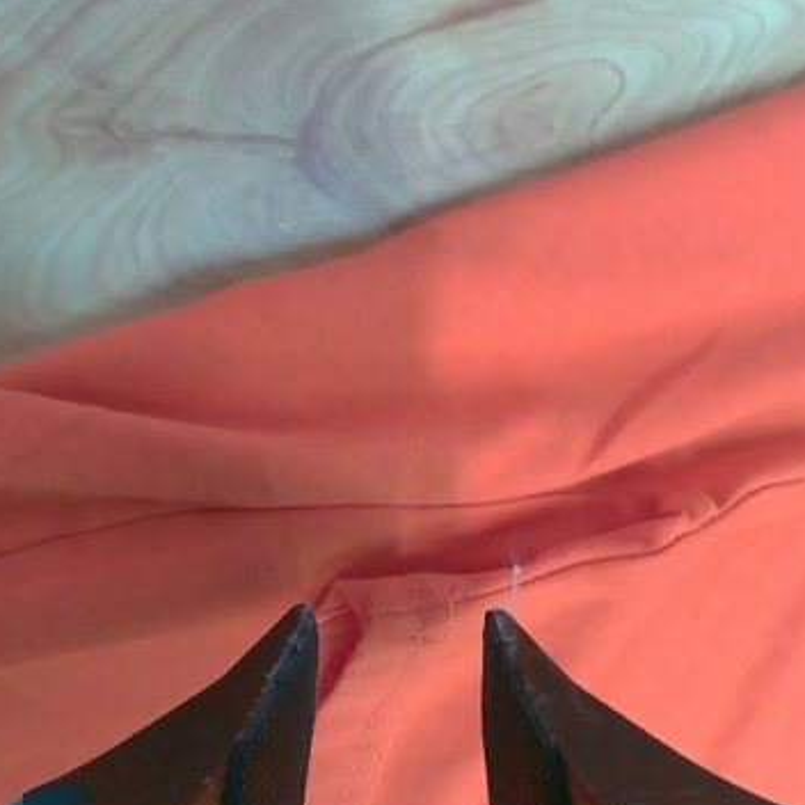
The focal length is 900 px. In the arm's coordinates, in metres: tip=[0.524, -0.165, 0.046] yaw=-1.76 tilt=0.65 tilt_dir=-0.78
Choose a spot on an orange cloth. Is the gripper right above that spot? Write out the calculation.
Orange cloth: pixel (762, 378)
Going straight down, the gripper lands at: (360, 598)
Error right in the picture ≈ 0.093 m
Error up in the picture ≈ 0.035 m
Picture right, in the arm's axes = (cos(yaw), sin(yaw)) = (cos(-1.76), sin(-1.76)) = (-0.188, -0.982)
Picture up, in the arm's axes = (-sin(yaw), cos(yaw)) = (0.982, -0.188)
Move = error right × picture right + error up × picture up = 0.093 × (-0.188, -0.982) + 0.035 × (0.982, -0.188) = (0.017, -0.098) m
Goal = tip + move = (0.524, -0.165) + (0.017, -0.098) = (0.541, -0.263) m
Distance to move = √(0.017² + (-0.098)²) = 0.099 m
Lined up (within 0.02 m)? 0.099 ≥ 0.02, so no
